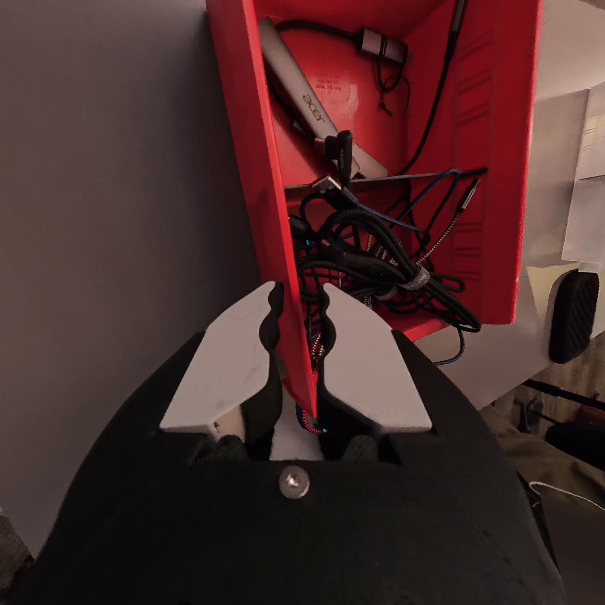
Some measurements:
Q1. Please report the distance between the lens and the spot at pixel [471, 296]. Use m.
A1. 0.25

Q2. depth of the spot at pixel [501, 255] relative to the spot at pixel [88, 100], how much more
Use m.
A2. 0.06

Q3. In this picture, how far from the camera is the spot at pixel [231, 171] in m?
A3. 0.20

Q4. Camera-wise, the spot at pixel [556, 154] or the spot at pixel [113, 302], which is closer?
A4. spot at pixel [113, 302]

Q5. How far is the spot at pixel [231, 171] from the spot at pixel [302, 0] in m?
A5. 0.13

